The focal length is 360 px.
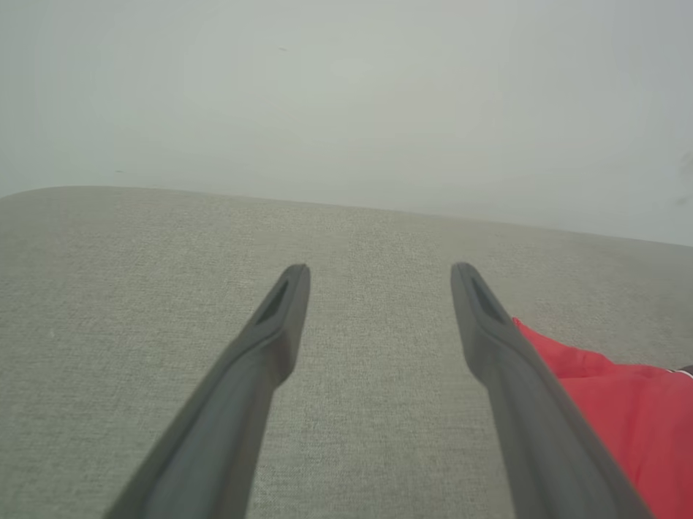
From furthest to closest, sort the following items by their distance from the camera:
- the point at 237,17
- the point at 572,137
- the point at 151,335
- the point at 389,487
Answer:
1. the point at 572,137
2. the point at 237,17
3. the point at 151,335
4. the point at 389,487

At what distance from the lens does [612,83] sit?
55.4 cm

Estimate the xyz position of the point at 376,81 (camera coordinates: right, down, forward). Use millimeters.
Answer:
(48, -288, 563)

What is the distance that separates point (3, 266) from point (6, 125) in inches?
18.63

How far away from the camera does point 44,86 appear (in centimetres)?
57.8

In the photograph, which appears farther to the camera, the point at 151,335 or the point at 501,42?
the point at 501,42

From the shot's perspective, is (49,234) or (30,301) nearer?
(30,301)

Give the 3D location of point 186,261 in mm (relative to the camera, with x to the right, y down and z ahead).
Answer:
(-135, 1, 322)

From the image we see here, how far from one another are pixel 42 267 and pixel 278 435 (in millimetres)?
244

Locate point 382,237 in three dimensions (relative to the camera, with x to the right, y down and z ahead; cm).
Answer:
(4.1, -2.5, 39.9)

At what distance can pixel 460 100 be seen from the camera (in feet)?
1.89

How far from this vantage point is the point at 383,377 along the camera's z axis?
0.778 feet

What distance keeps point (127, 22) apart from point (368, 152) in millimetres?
398

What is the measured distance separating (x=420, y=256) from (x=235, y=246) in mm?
182

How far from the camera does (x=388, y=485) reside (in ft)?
0.61

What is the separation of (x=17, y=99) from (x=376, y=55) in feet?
1.86

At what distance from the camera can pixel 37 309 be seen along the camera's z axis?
0.26 m

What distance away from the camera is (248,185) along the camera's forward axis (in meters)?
0.66

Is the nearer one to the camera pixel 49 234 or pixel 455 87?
pixel 49 234

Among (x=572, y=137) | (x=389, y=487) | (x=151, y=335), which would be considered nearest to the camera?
(x=389, y=487)

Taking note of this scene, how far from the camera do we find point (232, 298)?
11.29 inches

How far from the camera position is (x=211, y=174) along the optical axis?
2.140 ft

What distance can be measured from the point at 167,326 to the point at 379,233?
0.749 ft
